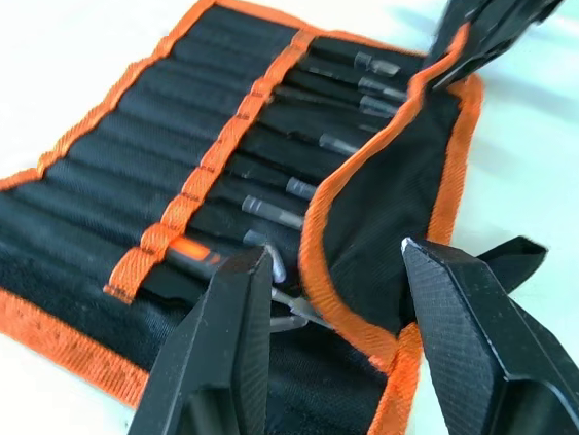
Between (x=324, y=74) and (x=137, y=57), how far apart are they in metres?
0.116

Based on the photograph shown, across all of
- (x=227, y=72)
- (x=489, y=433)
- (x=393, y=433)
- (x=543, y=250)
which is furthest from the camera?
(x=227, y=72)

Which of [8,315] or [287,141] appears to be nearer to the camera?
[8,315]

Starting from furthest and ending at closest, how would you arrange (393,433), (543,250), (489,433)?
(543,250) > (393,433) > (489,433)

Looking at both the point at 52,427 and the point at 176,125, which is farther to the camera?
the point at 176,125

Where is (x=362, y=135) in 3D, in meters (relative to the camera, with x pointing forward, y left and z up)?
(0.186, -0.034, 0.038)

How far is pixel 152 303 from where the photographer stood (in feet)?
0.443

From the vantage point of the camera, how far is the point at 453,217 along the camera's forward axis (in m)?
0.167

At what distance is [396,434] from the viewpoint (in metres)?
0.116

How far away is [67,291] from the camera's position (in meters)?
0.137

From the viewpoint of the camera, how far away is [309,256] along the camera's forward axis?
135 mm

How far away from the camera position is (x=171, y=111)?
19.4cm

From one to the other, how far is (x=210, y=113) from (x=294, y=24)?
0.281 ft

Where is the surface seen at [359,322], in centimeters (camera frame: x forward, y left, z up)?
(12.9, -2.2, -3.3)

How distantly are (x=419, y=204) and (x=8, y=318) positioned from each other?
0.154m

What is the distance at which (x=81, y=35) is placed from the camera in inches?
10.07

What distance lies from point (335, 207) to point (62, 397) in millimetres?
112

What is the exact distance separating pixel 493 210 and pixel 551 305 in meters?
0.048

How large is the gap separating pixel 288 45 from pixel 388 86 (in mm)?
62

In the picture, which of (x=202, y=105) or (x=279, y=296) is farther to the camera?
(x=202, y=105)

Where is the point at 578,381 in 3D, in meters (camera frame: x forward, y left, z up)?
(0.055, -0.041, -0.023)

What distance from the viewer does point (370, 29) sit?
0.254 meters

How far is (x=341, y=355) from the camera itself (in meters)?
0.128
